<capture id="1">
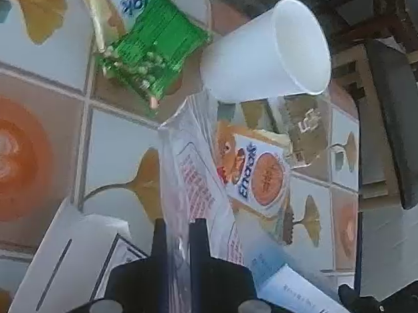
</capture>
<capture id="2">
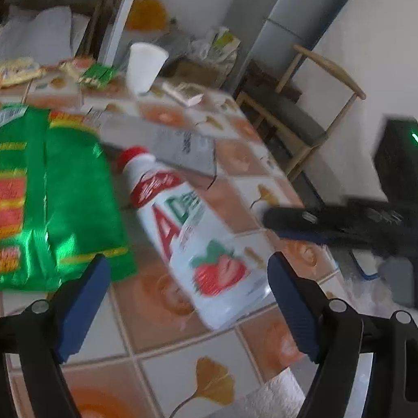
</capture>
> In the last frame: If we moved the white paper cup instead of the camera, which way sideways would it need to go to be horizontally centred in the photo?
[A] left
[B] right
[B] right
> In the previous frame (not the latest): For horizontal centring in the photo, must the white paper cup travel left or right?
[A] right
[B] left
[B] left
